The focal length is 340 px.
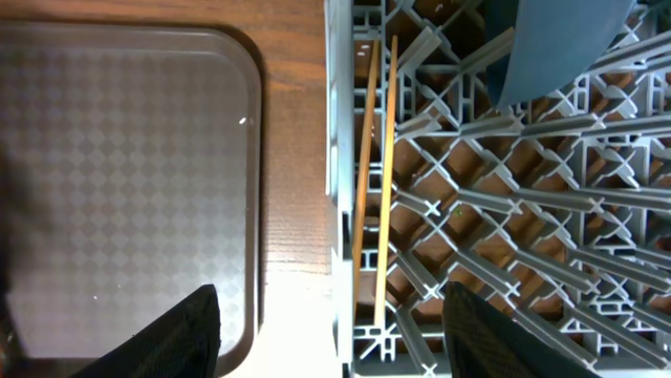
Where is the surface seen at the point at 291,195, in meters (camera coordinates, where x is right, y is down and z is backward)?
(-0.035, 0.007, -0.300)

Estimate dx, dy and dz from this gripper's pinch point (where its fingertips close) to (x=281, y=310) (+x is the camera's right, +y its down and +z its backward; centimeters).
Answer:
(-4.6, 7.6, -21.3)

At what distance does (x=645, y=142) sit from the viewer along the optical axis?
0.944 feet

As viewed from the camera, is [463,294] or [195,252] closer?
[463,294]

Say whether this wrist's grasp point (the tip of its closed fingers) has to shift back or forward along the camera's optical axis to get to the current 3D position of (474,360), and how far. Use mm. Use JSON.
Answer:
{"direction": "back", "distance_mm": 30}

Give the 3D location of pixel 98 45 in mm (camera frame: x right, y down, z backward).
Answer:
(-197, -119, -283)

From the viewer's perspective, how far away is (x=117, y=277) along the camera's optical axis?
0.299 metres

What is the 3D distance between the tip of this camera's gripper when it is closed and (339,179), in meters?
0.113

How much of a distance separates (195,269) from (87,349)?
0.402 ft

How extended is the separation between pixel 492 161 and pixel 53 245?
387mm

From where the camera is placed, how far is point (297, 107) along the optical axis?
294 mm

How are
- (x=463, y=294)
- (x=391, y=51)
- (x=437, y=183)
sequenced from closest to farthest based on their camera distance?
(x=463, y=294)
(x=391, y=51)
(x=437, y=183)

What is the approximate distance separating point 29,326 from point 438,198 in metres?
0.379

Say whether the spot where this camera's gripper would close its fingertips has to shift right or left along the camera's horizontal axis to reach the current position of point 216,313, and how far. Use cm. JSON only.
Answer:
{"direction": "left", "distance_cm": 2.7}

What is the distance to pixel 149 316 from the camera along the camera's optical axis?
11.89 inches

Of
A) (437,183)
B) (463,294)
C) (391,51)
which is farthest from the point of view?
(437,183)

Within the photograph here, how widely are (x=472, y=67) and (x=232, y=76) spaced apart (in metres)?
0.196

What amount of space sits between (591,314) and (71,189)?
0.458 meters

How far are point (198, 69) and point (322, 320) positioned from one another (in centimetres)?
24.6

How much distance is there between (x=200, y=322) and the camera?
0.076 m

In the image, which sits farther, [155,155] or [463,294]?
[155,155]

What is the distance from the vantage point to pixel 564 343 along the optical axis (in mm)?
244

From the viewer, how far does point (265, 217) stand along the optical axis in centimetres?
30.1

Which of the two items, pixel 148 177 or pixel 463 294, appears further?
pixel 148 177

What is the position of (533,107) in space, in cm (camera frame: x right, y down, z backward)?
(17.1, -6.8, -28.8)

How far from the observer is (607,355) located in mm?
302

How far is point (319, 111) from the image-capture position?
0.295m
